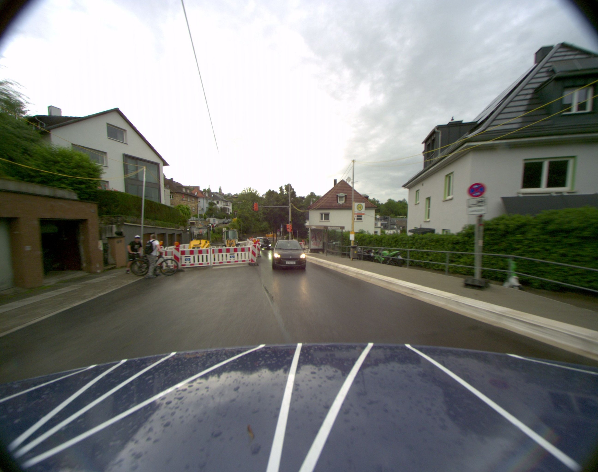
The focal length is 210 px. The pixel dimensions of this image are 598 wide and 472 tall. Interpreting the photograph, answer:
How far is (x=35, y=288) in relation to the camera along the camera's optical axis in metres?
6.67

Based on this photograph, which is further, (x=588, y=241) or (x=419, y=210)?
(x=419, y=210)

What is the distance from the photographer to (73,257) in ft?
29.9

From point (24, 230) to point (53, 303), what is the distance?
2.64 meters

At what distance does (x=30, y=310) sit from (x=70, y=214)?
455 cm

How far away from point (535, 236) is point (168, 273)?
1350 centimetres

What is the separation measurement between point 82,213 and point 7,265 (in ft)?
10.6

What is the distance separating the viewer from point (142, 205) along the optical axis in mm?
14942

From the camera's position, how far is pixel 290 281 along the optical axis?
7877 millimetres

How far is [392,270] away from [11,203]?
43.2 feet

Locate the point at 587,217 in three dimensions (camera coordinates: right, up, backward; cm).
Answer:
(814, 59, -594)

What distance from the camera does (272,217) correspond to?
3486cm

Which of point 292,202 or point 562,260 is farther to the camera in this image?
point 292,202

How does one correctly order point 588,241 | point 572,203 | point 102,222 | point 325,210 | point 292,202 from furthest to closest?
point 325,210
point 292,202
point 102,222
point 572,203
point 588,241

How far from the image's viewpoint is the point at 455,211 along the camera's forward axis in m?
10.4

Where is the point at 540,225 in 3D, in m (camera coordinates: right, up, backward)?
(7.73, 0.43, -6.75)

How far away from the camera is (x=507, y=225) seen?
747cm

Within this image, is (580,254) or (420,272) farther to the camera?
(420,272)

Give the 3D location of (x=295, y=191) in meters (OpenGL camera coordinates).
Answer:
(-0.70, 7.06, -31.68)

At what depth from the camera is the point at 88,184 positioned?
11.5 m

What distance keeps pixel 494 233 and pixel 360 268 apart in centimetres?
517

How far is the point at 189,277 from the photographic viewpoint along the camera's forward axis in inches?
356

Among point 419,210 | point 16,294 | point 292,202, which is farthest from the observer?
point 292,202
